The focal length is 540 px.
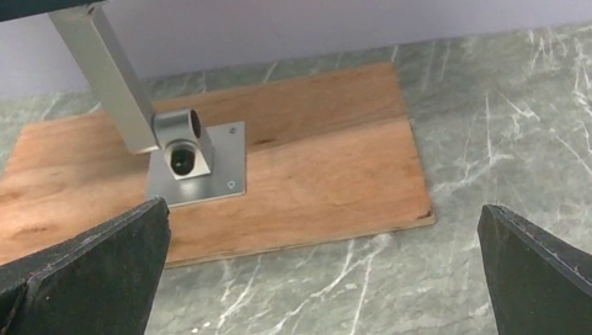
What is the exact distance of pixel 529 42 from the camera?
0.602m

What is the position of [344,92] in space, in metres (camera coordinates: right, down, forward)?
(0.054, -0.083, 0.586)

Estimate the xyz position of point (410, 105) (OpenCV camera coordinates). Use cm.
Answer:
(12.5, -6.8, 57.2)

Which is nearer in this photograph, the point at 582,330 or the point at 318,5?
the point at 582,330

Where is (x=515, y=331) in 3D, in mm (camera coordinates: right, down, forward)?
(49, 36, 116)

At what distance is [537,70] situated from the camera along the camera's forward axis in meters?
0.569

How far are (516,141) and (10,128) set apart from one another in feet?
1.930

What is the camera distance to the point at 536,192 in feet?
1.534

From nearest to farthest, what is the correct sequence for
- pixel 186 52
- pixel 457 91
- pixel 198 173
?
pixel 198 173 < pixel 457 91 < pixel 186 52

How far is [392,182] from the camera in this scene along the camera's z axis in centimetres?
49.3

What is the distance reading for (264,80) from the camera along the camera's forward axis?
0.646 m

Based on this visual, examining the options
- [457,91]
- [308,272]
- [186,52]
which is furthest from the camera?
[186,52]

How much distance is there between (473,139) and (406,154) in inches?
2.87

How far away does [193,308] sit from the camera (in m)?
0.462

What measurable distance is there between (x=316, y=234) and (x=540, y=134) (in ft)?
0.800

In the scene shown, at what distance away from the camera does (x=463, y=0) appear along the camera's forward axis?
60.0 cm

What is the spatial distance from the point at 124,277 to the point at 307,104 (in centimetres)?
47.2

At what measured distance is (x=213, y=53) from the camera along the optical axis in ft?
2.190

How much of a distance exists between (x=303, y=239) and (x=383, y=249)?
7.1 centimetres

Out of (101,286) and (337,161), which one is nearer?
(101,286)

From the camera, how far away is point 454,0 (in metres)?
0.601

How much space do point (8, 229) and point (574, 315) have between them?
56.5cm

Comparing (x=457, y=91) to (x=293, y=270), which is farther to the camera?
(x=457, y=91)
